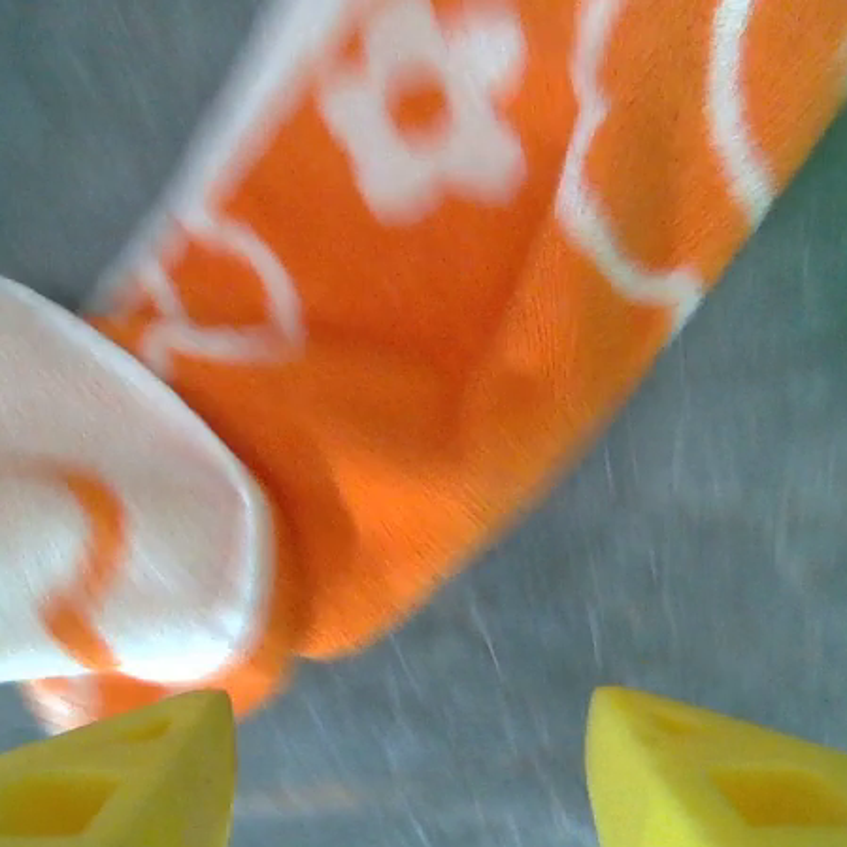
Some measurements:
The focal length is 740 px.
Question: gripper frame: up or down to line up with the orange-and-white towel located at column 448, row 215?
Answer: up

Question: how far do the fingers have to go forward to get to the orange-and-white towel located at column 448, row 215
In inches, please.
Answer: 4.3

